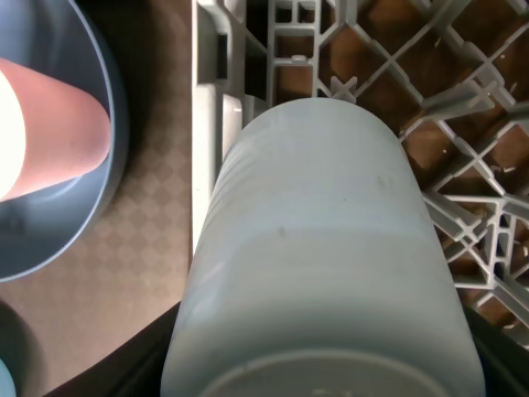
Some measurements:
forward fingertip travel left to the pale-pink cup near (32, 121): 8.6 centimetres
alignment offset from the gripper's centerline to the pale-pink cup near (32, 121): 12.4 centimetres to the left, 3.6 centimetres up
